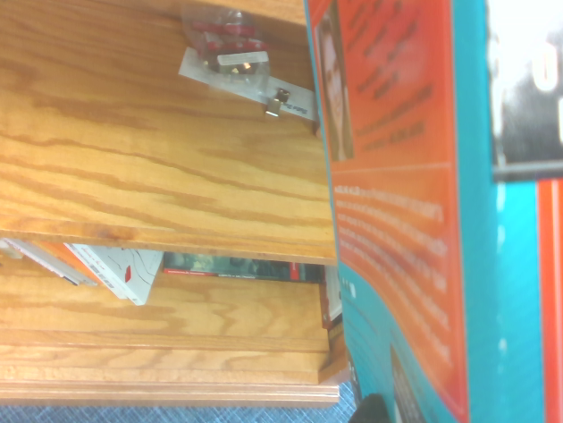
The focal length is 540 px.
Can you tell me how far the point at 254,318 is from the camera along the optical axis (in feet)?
3.19

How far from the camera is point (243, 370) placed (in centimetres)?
93.9

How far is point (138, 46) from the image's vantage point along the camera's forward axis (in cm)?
69.2

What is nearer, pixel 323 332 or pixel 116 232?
pixel 116 232

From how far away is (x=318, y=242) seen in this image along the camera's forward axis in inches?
25.54

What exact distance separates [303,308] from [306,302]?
0.01 meters

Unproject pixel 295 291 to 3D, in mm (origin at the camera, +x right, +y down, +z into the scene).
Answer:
(26, 150, 1024)

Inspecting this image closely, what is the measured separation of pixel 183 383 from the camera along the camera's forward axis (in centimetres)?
90.1

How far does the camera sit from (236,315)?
3.167ft

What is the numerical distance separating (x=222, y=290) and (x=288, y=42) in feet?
1.47

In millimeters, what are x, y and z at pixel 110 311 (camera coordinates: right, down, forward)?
(-281, 164, 897)

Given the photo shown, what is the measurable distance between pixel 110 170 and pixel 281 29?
0.31 m

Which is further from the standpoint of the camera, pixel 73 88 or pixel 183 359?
pixel 183 359

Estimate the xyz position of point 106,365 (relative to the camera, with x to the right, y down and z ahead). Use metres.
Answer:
(-0.278, 0.245, 0.872)

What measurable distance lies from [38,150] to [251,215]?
239mm

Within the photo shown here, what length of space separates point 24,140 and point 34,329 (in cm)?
38.8

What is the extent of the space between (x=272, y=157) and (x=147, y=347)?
1.370ft

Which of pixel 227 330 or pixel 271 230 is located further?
pixel 227 330

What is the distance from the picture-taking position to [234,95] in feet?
2.33

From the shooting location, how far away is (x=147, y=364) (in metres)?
0.89

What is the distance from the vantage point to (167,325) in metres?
0.92
